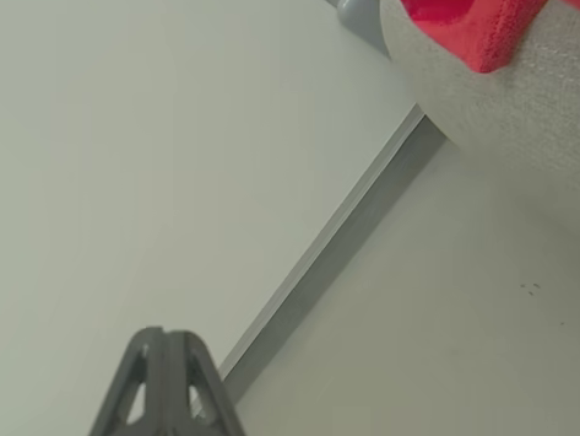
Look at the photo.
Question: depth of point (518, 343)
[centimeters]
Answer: 61.0

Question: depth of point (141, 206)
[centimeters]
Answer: 72.2

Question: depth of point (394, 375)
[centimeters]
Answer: 70.3

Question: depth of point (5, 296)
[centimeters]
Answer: 71.6

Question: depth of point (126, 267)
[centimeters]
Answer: 75.0

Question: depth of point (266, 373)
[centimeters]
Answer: 89.1

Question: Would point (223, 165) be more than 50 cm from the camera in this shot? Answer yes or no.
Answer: Yes.

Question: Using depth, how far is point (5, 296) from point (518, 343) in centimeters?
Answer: 58.1

